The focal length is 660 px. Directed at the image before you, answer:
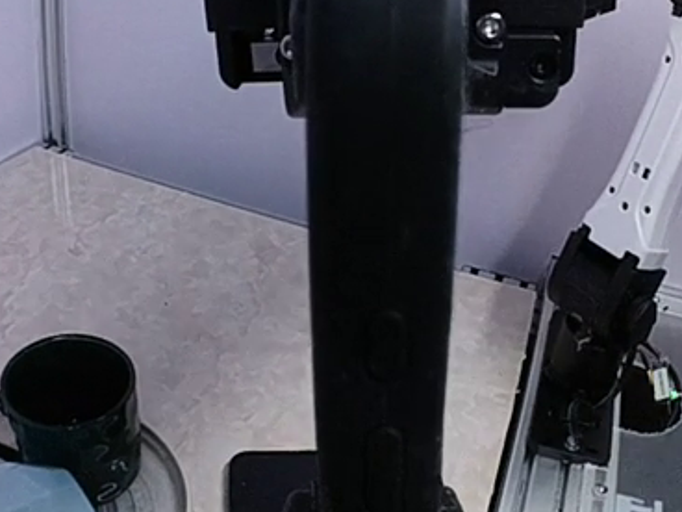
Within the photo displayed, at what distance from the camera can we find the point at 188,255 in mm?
684

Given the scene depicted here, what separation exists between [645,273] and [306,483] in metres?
0.29

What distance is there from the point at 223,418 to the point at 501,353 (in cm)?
26.6

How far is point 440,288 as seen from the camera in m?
0.05

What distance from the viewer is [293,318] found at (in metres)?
0.62

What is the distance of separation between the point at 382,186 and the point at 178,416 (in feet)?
1.59

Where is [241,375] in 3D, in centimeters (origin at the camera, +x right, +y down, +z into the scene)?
(-8.3, 10.1, 54.4)

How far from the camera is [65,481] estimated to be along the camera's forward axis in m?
0.35

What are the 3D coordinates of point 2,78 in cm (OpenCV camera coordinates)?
(-47.3, -23.6, 80.4)

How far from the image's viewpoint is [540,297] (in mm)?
698

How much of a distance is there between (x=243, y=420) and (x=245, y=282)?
18.6 centimetres

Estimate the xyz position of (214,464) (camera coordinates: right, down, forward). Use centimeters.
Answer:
(-9.3, 15.4, 46.1)

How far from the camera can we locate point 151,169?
915 mm

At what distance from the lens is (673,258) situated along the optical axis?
0.69 meters

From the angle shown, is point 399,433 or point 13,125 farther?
point 13,125

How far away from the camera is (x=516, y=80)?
15.8 cm

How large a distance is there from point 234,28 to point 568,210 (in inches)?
24.83

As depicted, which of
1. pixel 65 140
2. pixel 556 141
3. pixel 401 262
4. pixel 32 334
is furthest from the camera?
pixel 65 140

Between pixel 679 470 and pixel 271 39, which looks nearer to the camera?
pixel 271 39

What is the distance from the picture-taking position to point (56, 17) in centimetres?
83.8

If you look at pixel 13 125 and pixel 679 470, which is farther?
pixel 13 125

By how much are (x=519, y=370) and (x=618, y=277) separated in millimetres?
162

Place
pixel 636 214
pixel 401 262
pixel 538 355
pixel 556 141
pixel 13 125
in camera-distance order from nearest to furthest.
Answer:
pixel 401 262 < pixel 636 214 < pixel 538 355 < pixel 556 141 < pixel 13 125
